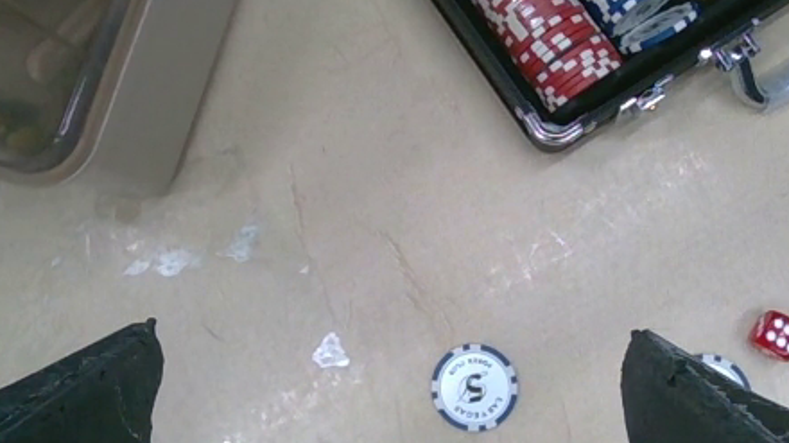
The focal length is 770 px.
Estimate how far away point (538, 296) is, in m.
0.365
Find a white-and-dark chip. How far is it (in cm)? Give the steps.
Pixel: (470, 375)
Edge pixels: (475, 345), (475, 431)
Size in the image = 431 - 345 = 86 px
True size ≈ 4.0 cm
Distance from the camera = focal length · true size / size in the image = 770 · 4.0 / 86 = 35.8 cm
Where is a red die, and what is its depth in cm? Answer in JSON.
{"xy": [777, 336], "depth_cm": 34.3}
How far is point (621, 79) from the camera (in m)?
0.337
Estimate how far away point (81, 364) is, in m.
0.117
